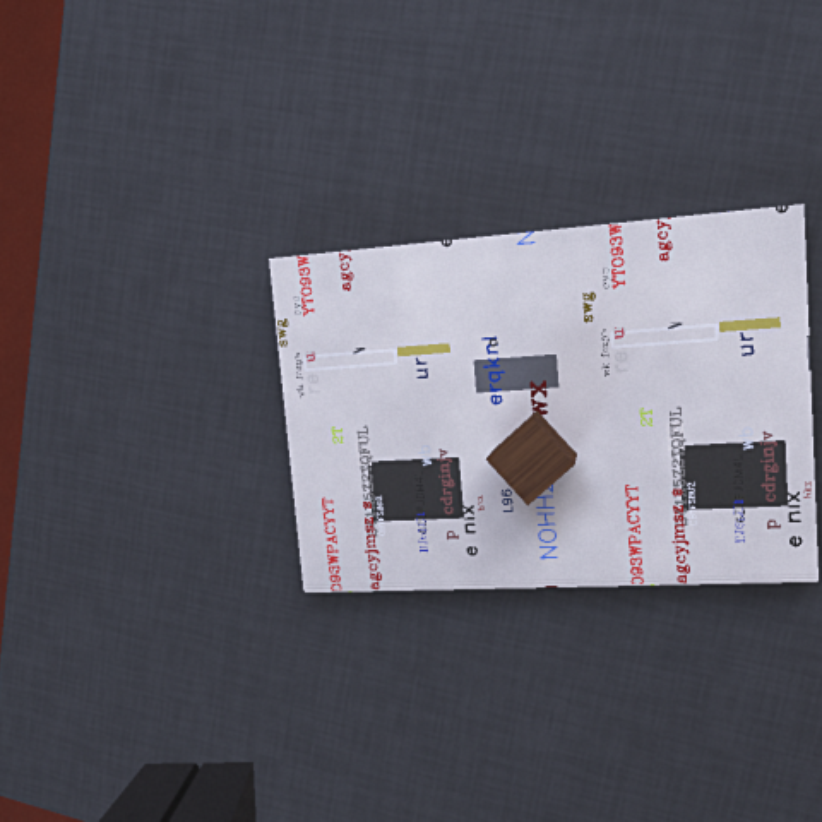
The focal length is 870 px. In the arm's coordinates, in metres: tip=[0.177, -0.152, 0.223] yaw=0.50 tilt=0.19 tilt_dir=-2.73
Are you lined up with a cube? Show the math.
Cube: pixel (533, 458)
Where the gripper would land: (510, 431)
Gap right in the image ~ 0.011 m
Gap up in the image ~ -0.007 m
Image right, in the arm's axes = (cos(yaw), sin(yaw)) = (cos(0.50), sin(0.50)) = (0.878, 0.479)
Image up, in the arm's axes = (-sin(yaw), cos(yaw)) = (-0.479, 0.878)
Move = gap right * image right + gap up * image up = 0.011 * (0.878, 0.479) + (-0.007) * (-0.479, 0.878) = (0.013, -0.001) m
Target = tip + move = (0.177, -0.152) + (0.013, -0.001) = (0.190, -0.153) m
Distance to move = sqrt(0.013**2 + (-0.001)**2) = 0.013 m
Lined up (within 0.02 m)? 0.013 < 0.02, so yes
